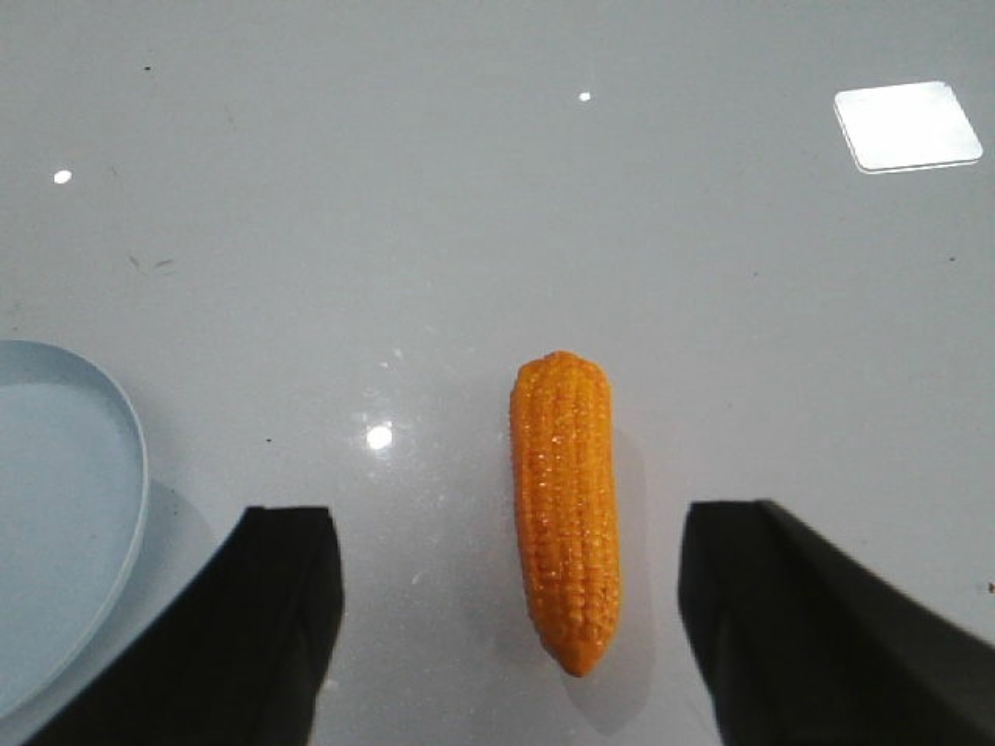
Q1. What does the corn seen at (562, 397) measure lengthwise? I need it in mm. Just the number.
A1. 137

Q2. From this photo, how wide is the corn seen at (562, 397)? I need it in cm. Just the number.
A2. 4.1

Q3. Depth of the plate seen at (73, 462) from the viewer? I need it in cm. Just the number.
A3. 40.1

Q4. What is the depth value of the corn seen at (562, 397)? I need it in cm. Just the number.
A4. 33.5

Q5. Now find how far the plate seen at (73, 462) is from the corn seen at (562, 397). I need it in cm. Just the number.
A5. 25.9

